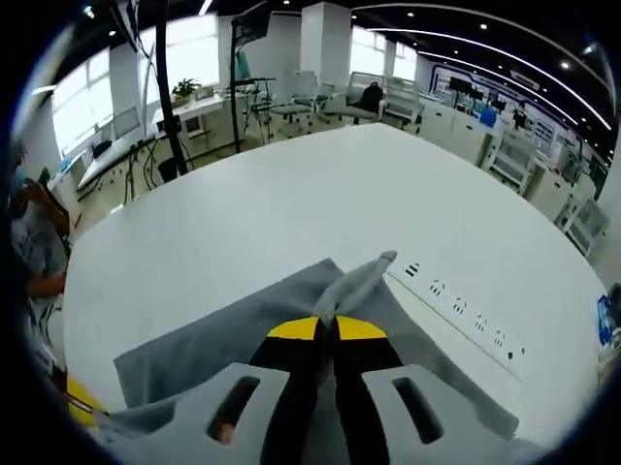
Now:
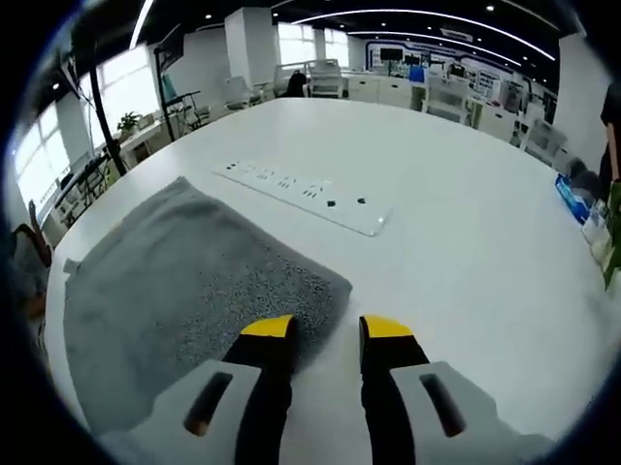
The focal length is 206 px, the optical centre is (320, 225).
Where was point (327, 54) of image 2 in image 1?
[395, 69]
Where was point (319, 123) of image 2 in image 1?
[464, 205]
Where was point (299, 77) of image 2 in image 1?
[375, 90]
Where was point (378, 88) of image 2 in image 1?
[453, 124]
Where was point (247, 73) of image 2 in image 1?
[319, 70]
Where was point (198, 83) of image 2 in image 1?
[264, 67]
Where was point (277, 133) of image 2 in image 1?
[433, 210]
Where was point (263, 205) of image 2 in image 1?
[468, 355]
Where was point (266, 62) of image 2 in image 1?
[338, 63]
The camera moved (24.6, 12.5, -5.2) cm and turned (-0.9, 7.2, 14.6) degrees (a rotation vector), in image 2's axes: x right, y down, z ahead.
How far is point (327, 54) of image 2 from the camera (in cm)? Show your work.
Same point in image 1: (395, 69)
Lens distortion: too large to triangulate
Depth ≈ 471.9 cm
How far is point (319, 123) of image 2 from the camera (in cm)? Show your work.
Same point in image 1: (464, 205)
Lens distortion: too large to triangulate
Depth ≈ 45.2 cm
